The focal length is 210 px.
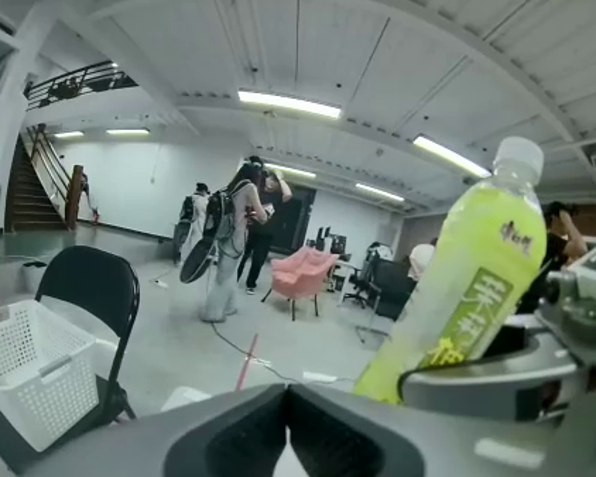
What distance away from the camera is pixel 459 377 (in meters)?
0.084

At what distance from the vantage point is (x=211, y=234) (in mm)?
1732

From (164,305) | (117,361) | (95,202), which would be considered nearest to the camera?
(117,361)

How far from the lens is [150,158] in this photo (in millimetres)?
4092

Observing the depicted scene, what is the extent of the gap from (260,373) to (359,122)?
11.273ft

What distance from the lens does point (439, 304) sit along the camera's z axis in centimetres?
11.0

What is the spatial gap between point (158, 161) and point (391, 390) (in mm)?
5368

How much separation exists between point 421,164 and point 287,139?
8.531 feet

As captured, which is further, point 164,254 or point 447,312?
point 164,254

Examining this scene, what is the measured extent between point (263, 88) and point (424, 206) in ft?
14.606

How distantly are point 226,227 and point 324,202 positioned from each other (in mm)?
3567

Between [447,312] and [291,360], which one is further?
[291,360]

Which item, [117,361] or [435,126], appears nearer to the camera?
[117,361]

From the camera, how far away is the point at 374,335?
7.959ft

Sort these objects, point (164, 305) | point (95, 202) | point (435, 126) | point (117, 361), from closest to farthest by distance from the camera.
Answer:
point (117, 361) → point (164, 305) → point (435, 126) → point (95, 202)

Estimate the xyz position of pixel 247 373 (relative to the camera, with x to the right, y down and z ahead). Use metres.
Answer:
(-0.330, 0.887, 1.199)

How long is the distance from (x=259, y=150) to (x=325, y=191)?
181.1 cm

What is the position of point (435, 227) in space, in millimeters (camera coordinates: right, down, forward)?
(3299, -349, 4730)

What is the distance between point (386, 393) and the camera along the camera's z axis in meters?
0.117

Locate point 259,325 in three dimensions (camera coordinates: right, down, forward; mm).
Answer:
(-387, 863, 1974)

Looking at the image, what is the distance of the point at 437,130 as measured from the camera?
2.580m

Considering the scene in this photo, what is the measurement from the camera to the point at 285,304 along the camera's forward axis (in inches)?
110.95

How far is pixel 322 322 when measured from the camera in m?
2.460
